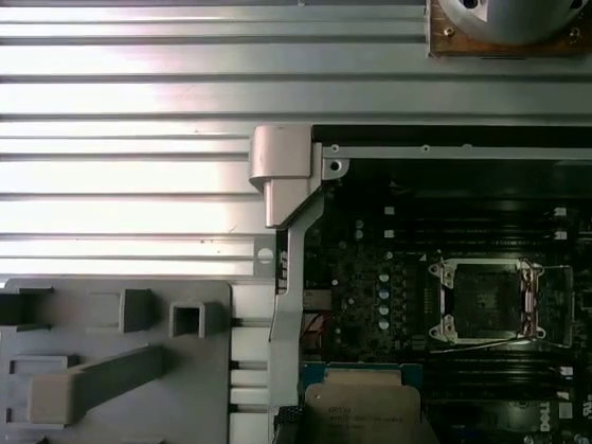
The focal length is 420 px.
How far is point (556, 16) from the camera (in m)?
0.370
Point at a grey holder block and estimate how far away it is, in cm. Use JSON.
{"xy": [192, 318], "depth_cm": 37.8}
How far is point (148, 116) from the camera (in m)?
0.412
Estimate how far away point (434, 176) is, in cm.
29.6
